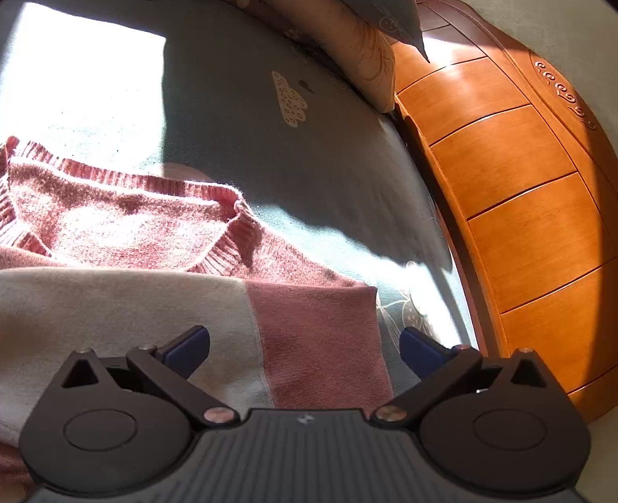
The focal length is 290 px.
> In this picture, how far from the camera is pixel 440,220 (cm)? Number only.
73.6
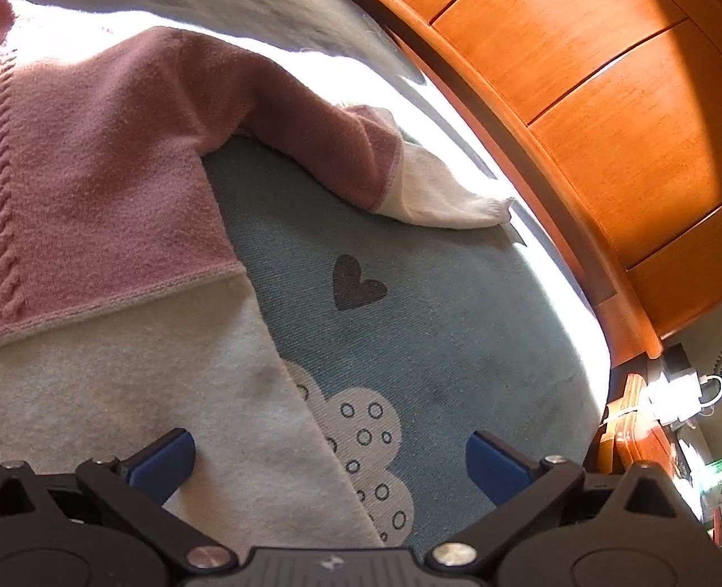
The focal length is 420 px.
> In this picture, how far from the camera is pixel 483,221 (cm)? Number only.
38.2
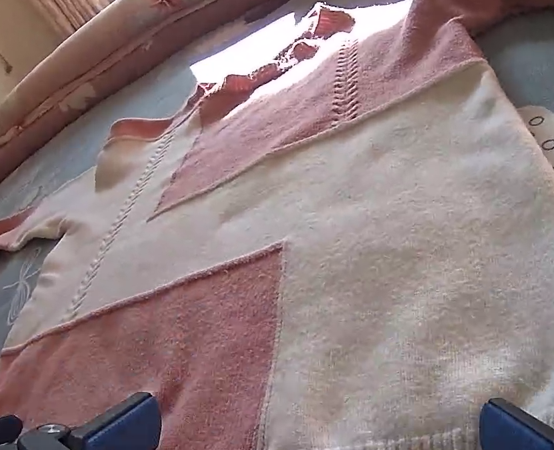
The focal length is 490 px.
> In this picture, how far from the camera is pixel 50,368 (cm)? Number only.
32.5
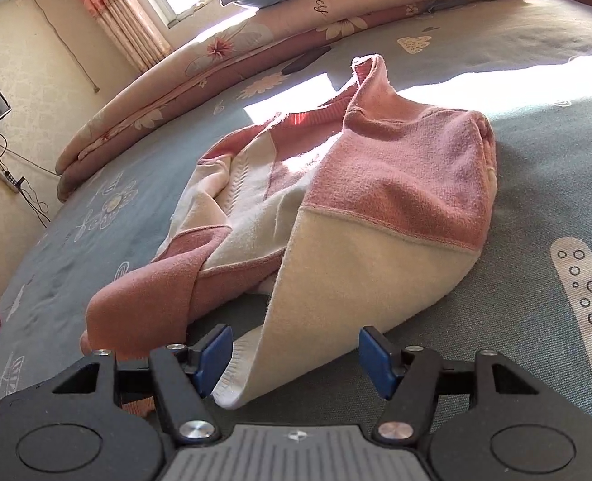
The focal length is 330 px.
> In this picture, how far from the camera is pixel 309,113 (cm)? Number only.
45.3
